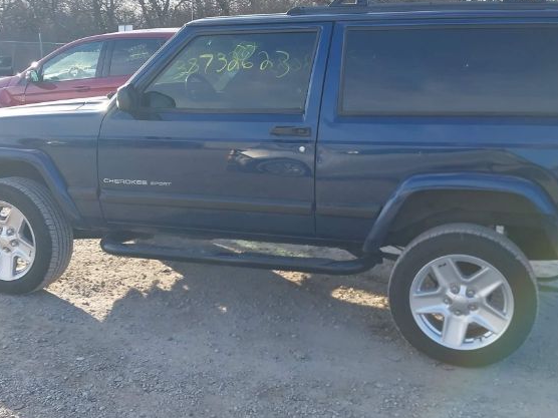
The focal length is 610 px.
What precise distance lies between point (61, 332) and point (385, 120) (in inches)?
92.7

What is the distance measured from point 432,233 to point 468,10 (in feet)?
4.21

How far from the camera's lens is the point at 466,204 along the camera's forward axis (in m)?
3.34

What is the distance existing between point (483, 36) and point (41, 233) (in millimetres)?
3041

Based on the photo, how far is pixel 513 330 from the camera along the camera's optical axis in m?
3.26

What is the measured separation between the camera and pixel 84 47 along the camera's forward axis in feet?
27.1

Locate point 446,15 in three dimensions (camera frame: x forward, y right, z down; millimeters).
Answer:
(3378, 944, -1095)

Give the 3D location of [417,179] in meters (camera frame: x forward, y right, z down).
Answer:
(3.29, 0.76, -0.16)

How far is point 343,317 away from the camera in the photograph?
407cm

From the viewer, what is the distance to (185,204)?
153 inches

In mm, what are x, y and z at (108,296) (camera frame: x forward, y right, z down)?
(4387, -1204, 619)

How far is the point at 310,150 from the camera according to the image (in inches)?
138

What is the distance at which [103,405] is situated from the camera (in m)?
3.08

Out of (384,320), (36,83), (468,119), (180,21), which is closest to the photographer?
(468,119)

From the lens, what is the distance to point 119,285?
15.1ft

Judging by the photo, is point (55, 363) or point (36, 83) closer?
point (55, 363)

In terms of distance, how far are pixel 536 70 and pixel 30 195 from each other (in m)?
3.22

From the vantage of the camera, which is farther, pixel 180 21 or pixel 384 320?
pixel 180 21

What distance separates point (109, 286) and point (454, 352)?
8.32 ft

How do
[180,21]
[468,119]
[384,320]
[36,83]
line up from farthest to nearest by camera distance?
[180,21] → [36,83] → [384,320] → [468,119]

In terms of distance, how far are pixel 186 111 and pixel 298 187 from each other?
2.94 feet

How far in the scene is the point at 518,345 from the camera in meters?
3.28

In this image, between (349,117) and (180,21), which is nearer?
(349,117)
